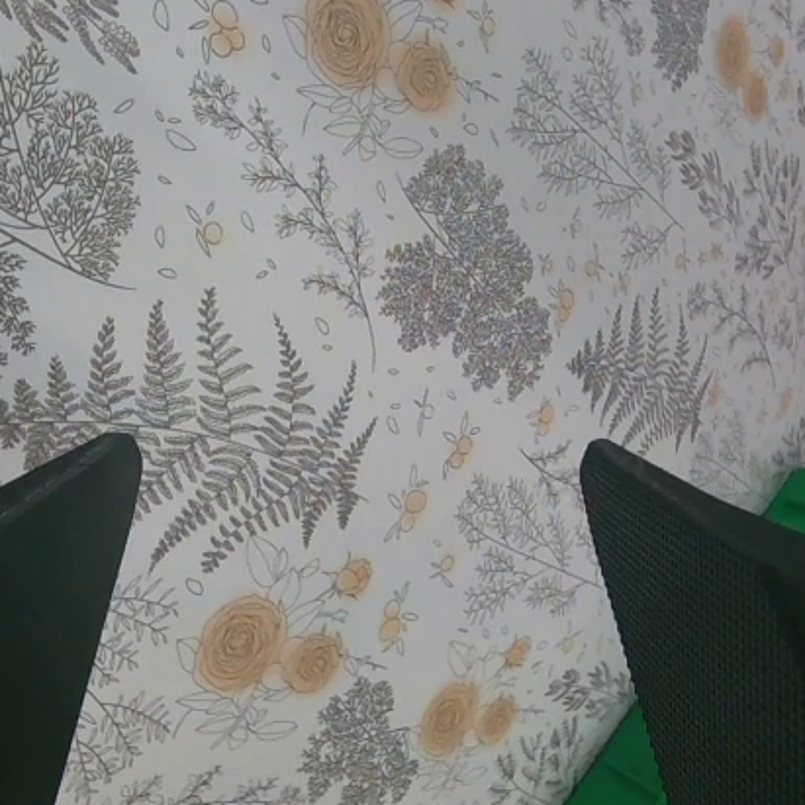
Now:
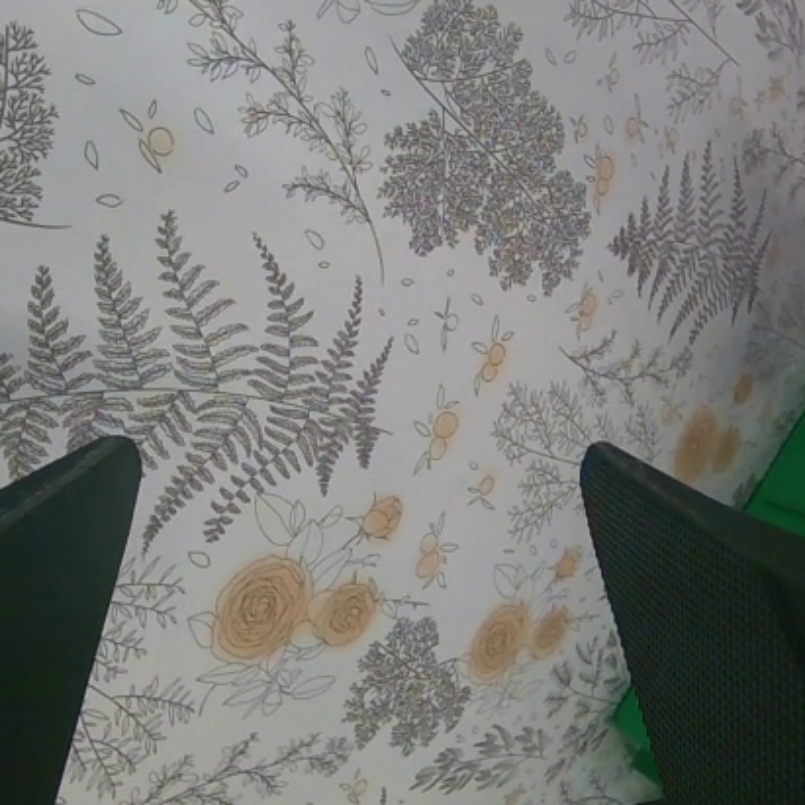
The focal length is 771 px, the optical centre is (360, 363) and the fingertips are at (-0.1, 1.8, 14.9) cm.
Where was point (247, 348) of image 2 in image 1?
[257, 407]
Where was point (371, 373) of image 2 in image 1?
[356, 444]
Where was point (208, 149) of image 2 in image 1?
[248, 244]
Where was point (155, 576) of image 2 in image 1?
[155, 596]
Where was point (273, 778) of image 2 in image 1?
out of view
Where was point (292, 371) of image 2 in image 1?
[292, 432]
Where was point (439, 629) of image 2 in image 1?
[394, 695]
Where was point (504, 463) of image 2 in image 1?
[464, 545]
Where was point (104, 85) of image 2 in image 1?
[177, 186]
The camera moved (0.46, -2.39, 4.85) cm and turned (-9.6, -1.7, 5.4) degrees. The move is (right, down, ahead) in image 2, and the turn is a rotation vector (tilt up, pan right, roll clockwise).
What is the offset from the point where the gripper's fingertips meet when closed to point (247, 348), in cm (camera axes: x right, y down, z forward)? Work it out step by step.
Same point in image 1: (257, 407)
Lens distortion: small
Corrected for the turn = (257, 407) rotated by (9.6, 1.7, -5.4) degrees = (278, 286)
Shift in y = 286 - 348 = -62 px
Pixels from centre = 286 - 363 = -77 px
Depth = (focal length * move down - pixels from centre * move ahead) / shift = (771 * (-2.39) - (-77) * 4.85) / (-62) = (-1842.69 - (-373.45)) / (-62) = -1469.24 / (-62) = 23.7 cm
Right of the camera = (x - centre x) * depth / focal length = (247 - 360) * 23.7 / 771 = -3.5 cm
Down from the camera = (y - centre y) * depth / focal length = (348 - 363) * 23.7 / 771 = -0.5 cm
Offset = (right, down, depth) - fingertips = (-3.5, -0.5, 23.7) - (-0.1, 1.8, 14.9) = (-3.4, -2.3, 8.8) cm
Would closing now pinch that exact spot? no
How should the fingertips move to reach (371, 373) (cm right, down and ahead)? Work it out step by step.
Same point in image 1: (356, 444)
Lens distortion: small
Corrected for the turn = (356, 444) rotated by (9.6, 1.7, -5.4) degrees = (380, 314)
Shift in y = 314 - 373 = -59 px
Pixels from centre = 314 - 363 = -49 px
Depth = (focal length * move down - pixels from centre * move ahead) / shift = (771 * (-2.39) - (-49) * 4.85) / (-59) = (-1842.69 - (-237.65)) / (-59) = -1605.04 / (-59) = 27.2 cm
Right of the camera = (x - centre x) * depth / focal length = (371 - 360) * 27.2 / 771 = 0.4 cm
Down from the camera = (y - centre y) * depth / focal length = (373 - 363) * 27.2 / 771 = 0.4 cm
Offset = (right, down, depth) - fingertips = (0.4, 0.4, 27.2) - (-0.1, 1.8, 14.9) = (0.5, -1.4, 12.3) cm
Would closing now pinch that exact spot? no
